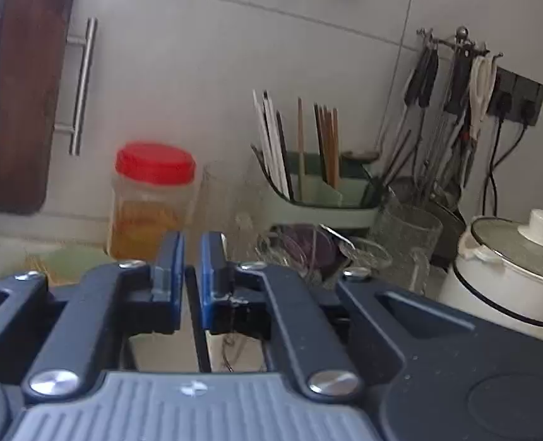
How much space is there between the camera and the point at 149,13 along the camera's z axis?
0.516 m

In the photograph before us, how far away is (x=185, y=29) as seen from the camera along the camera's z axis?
21.39 inches

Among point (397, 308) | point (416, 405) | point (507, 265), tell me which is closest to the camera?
point (416, 405)

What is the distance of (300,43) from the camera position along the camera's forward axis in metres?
0.611

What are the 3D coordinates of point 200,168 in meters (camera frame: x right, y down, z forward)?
(-0.094, -0.070, 0.627)

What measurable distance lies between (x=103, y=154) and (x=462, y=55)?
50.6cm

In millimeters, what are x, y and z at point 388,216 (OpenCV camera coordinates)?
(147, -1, 585)

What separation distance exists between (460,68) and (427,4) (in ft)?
0.460

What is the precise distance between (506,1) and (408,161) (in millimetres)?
370

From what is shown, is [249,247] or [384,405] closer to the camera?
[384,405]

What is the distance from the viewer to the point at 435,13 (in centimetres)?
67.8

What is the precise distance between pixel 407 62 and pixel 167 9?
0.382 metres

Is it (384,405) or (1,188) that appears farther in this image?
(1,188)

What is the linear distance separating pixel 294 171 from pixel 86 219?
28.8cm

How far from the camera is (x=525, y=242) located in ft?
1.542

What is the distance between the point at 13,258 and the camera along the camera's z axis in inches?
21.45

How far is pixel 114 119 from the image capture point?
1.829 feet

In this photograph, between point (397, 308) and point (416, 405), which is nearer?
point (416, 405)

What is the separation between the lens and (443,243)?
0.636 metres

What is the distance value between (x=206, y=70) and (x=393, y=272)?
33.9 cm

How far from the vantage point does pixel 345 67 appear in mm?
654

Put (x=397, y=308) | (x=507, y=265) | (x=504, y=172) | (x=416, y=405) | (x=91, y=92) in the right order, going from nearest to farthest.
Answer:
1. (x=416, y=405)
2. (x=397, y=308)
3. (x=507, y=265)
4. (x=91, y=92)
5. (x=504, y=172)

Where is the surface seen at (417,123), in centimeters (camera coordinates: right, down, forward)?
(22.4, -13.7, 68.7)
